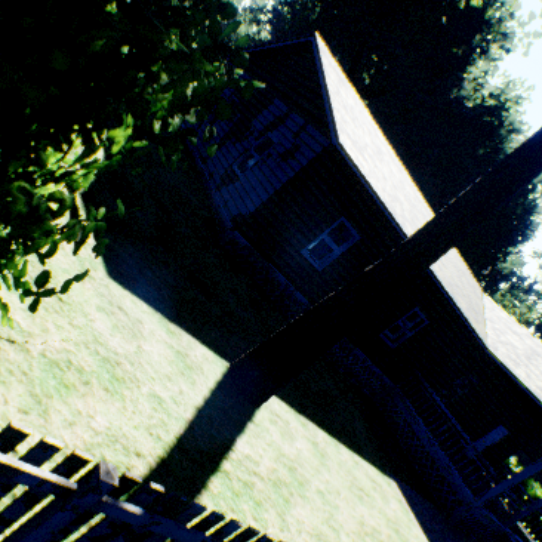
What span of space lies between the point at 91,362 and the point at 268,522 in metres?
3.19

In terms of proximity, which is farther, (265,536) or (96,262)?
(96,262)

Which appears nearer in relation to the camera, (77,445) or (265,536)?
(265,536)

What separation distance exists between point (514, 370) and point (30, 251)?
17.3m

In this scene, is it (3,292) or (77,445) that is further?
(3,292)

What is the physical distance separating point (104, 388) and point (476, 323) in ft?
48.9

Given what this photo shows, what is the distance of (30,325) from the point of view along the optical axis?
16.1 ft

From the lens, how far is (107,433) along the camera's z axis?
476cm

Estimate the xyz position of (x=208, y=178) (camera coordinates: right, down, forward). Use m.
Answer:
(-2.17, -3.06, 15.74)

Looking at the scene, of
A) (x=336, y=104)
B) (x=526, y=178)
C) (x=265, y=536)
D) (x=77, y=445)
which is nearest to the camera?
(x=265, y=536)

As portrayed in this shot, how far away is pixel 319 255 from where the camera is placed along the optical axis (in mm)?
26123

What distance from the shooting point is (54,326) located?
17.1 feet

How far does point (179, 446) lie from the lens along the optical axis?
5.70 m

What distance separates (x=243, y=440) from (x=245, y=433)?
22cm

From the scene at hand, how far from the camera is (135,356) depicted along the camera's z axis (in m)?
6.28

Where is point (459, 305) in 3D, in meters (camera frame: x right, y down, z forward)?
(5.93, 1.14, 15.68)

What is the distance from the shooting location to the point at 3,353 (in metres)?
4.30

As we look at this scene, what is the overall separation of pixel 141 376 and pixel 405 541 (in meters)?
7.68

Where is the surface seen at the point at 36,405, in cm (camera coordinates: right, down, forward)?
(-219, 125, 420)

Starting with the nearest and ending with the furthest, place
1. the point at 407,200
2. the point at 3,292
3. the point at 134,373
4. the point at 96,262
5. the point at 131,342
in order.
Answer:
the point at 3,292 → the point at 134,373 → the point at 131,342 → the point at 96,262 → the point at 407,200

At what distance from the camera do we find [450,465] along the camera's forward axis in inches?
630

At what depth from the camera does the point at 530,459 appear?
1788 inches

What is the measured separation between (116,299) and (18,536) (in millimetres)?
4545
